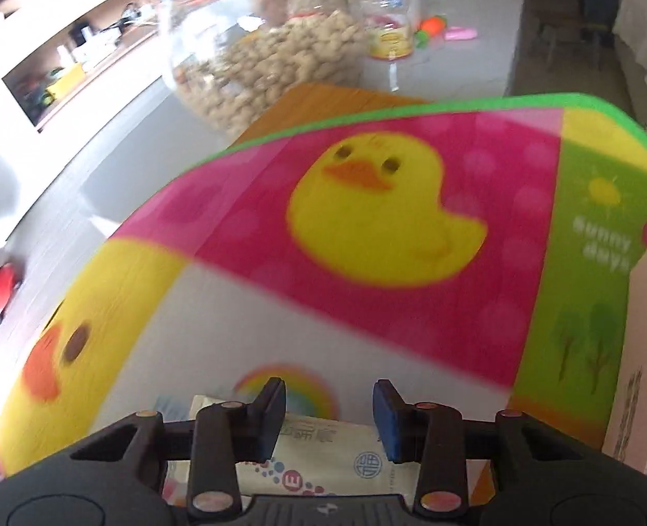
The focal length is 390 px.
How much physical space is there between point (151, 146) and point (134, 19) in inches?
71.95

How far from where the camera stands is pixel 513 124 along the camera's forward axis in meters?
0.255

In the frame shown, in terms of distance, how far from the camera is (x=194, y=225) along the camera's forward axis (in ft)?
0.818

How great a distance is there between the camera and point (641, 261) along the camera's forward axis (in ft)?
0.530

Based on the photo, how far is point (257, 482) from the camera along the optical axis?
0.497ft

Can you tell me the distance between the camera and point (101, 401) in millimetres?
189

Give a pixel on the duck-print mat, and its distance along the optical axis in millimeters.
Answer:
(374,284), 203 millimeters

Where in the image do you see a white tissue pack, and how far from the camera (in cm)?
(322, 468), 15.4 cm

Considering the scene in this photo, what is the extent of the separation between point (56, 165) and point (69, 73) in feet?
1.526

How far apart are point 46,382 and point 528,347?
0.295 meters

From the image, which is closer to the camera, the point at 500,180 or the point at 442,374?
the point at 442,374

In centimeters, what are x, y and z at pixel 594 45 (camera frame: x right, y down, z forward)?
(112.8, -95.1, 114.1)

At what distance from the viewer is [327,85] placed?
0.354 metres

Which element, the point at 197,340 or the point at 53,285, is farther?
the point at 53,285

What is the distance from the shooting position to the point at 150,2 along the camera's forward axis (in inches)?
67.48

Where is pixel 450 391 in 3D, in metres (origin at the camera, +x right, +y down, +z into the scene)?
(0.058, 0.058, 0.164)

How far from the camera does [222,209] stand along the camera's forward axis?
25.2 centimetres

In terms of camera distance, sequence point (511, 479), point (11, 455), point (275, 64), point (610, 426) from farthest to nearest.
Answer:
point (275, 64) → point (11, 455) → point (610, 426) → point (511, 479)

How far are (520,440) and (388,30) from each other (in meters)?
0.640
